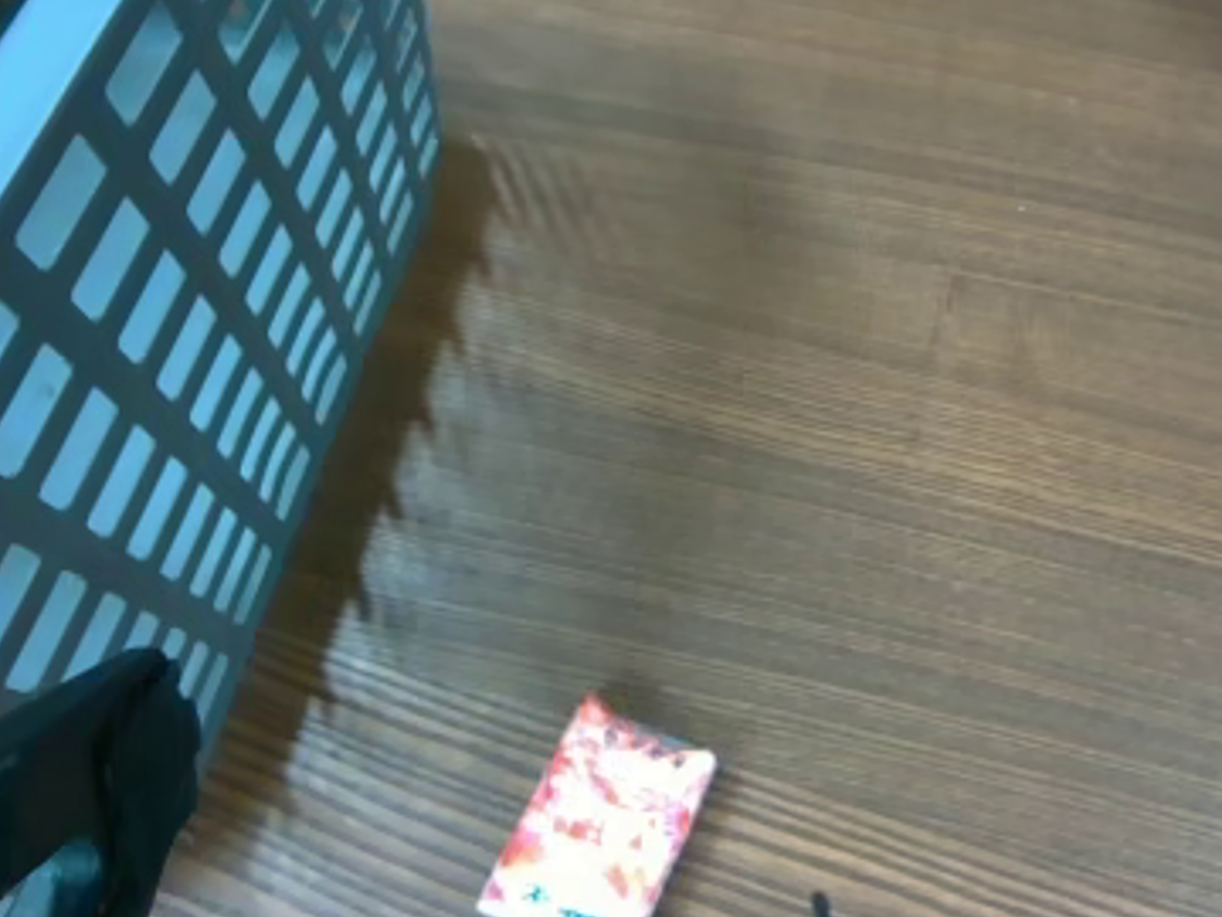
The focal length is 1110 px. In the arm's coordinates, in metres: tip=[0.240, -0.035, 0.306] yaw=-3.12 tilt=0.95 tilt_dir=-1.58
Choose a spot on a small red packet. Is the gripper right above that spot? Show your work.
Small red packet: pixel (602, 826)
Spot straight below the gripper: (701, 860)
Gap right in the image: about -0.032 m
Gap up in the image: about 0.008 m
Image right, in the arm's axes = (cos(yaw), sin(yaw)) = (cos(-3.12), sin(-3.12)) = (-1.000, -0.022)
Image up, in the arm's axes = (-sin(yaw), cos(yaw)) = (0.022, -1.000)
Move = gap right * image right + gap up * image up = -0.032 * (-1.000, -0.022) + 0.008 * (0.022, -1.000) = (0.032, -0.007) m
Goal = tip + move = (0.240, -0.035) + (0.032, -0.007) = (0.272, -0.042) m
Length of the move = sqrt(0.032^2 + (-0.007)^2) = 0.033 m
Lined up (within 0.02 m)? 0.033 >= 0.02, so no
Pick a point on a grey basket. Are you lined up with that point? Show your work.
Grey basket: pixel (1, 419)
Spot straight below the gripper: (701, 860)
Gap right in the image: about -0.137 m
Gap up in the image: about 0.065 m
Image right, in the arm's axes = (cos(yaw), sin(yaw)) = (cos(-3.12), sin(-3.12)) = (-1.000, -0.022)
Image up, in the arm's axes = (-sin(yaw), cos(yaw)) = (0.022, -1.000)
Move = gap right * image right + gap up * image up = -0.137 * (-1.000, -0.022) + 0.065 * (0.022, -1.000) = (0.138, -0.062) m
Goal = tip + move = (0.240, -0.035) + (0.138, -0.062) = (0.378, -0.097) m
Length of the move = sqrt(0.138^2 + (-0.062)^2) = 0.151 m
Lined up (within 0.02 m)? 0.151 >= 0.02, so no
